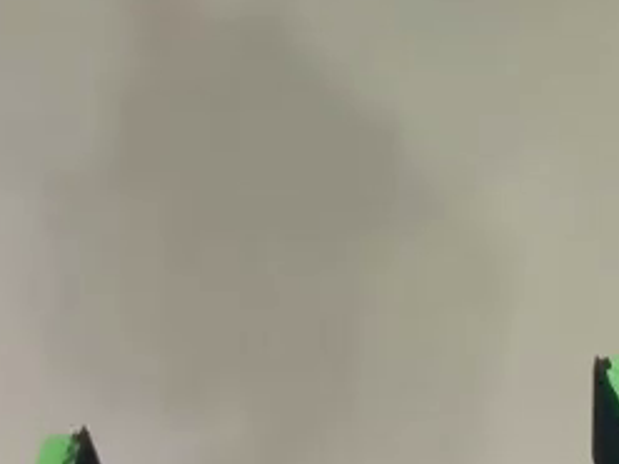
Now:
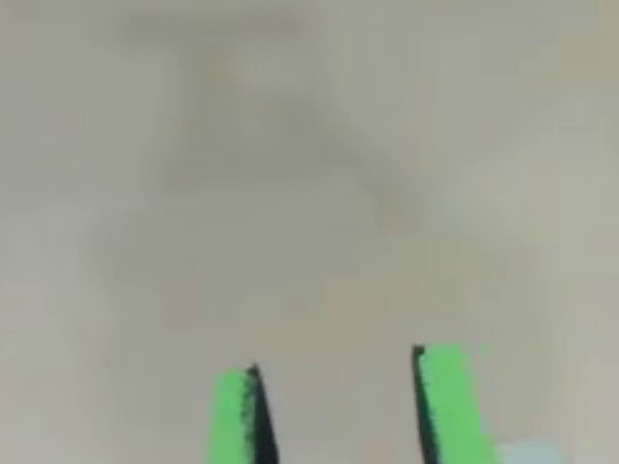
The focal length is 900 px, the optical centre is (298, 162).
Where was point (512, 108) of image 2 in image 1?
[478, 158]
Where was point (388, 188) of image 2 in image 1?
[341, 218]
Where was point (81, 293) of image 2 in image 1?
[20, 275]
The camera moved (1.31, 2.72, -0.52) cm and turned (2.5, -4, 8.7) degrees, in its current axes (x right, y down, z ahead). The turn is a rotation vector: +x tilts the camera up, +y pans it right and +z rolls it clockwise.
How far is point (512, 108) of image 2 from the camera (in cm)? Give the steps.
In image 1: (478, 158)
Lens distortion: small
Without the rotation = (478, 158) rotated by (-2.5, 4, -8.7) degrees = (544, 165)
Disparity in y = 165 - 108 = 57 px
Pixels from centre = 165 - 162 = 3 px
Depth = (focal length * move down - pixels from centre * move ahead) / disparity = (900 * 2.72 - 3 * (-0.52)) / 57 = (2448 - (-1.56)) / 57 = 2449.56 / 57 = 43.0 cm
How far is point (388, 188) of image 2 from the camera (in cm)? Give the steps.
In image 1: (341, 218)
Lens distortion: small
Without the rotation = (341, 218) rotated by (-2.5, 4, -8.7) degrees = (415, 246)
Disparity in y = 246 - 188 = 58 px
Pixels from centre = 246 - 162 = 84 px
Depth = (focal length * move down - pixels from centre * move ahead) / disparity = (900 * 2.72 - 84 * (-0.52)) / 58 = (2448 - (-43.68)) / 58 = 2491.68 / 58 = 43.0 cm
